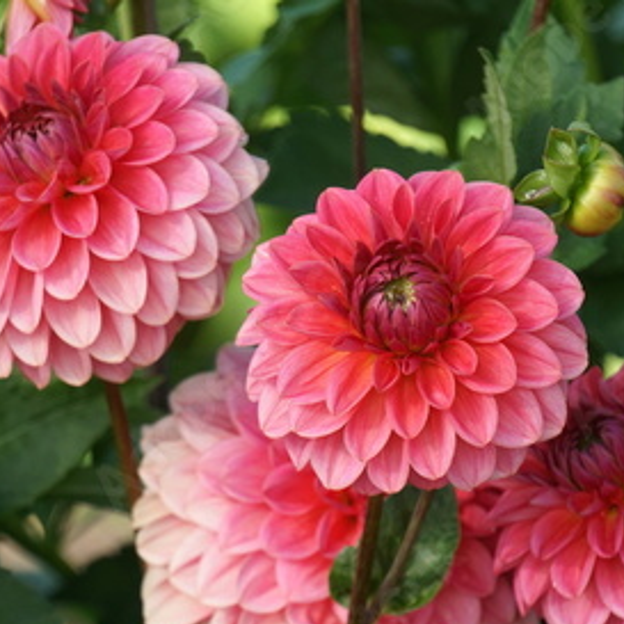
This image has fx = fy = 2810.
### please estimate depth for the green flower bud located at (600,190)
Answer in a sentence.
It's roughly 73.6 cm from the lens.

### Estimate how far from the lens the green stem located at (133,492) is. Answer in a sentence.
I'd say 84.4 cm.

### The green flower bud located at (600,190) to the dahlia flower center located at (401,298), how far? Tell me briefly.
Straight line: 6.9 cm.

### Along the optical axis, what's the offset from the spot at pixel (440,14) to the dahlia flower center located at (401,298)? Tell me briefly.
-35.8 cm, approximately.

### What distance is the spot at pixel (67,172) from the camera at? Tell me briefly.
About 77.4 cm.

